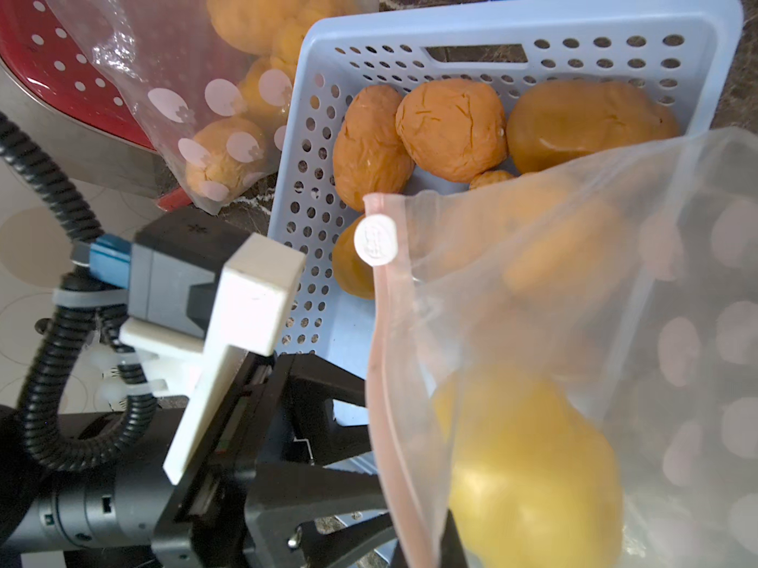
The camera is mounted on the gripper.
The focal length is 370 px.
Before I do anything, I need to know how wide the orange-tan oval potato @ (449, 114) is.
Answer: 6.7 cm
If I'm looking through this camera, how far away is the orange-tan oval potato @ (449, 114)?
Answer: 22.4 cm
